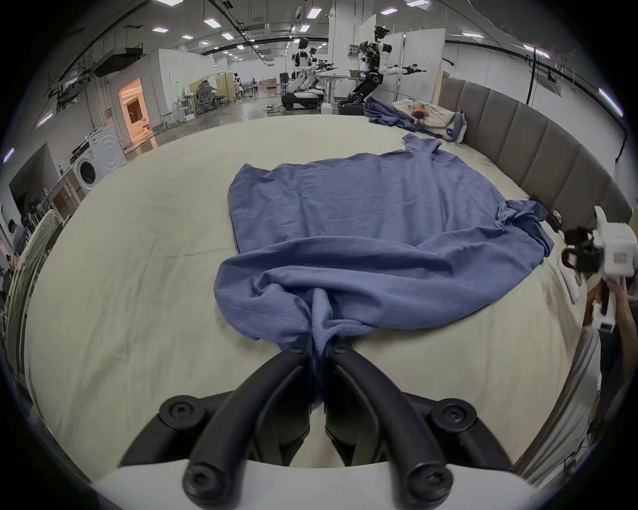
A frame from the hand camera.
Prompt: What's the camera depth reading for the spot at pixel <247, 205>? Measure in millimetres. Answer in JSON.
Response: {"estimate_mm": 242}

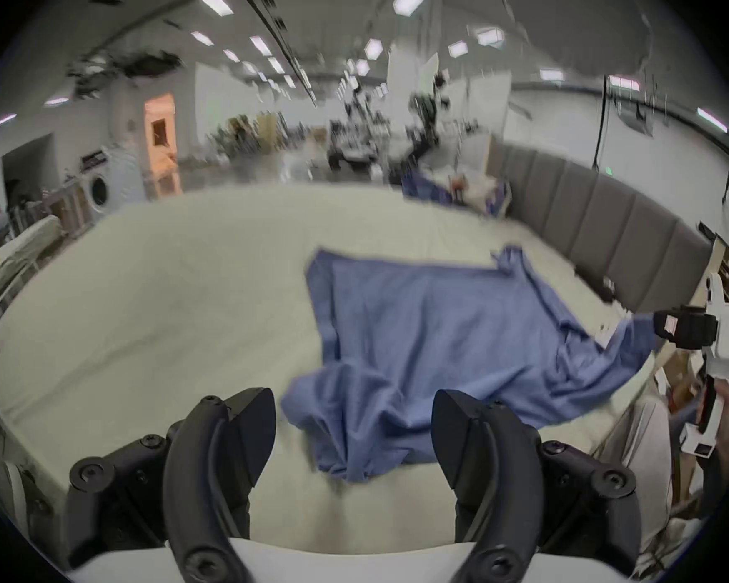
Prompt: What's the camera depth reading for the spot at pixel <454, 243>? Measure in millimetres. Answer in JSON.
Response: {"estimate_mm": 589}

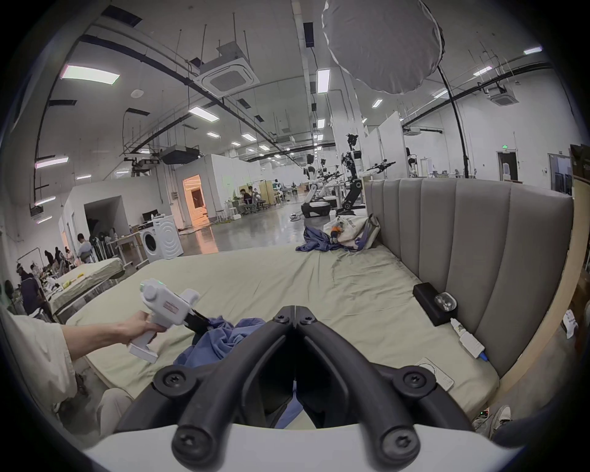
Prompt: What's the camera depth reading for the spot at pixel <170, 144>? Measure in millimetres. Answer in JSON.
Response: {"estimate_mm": 5593}

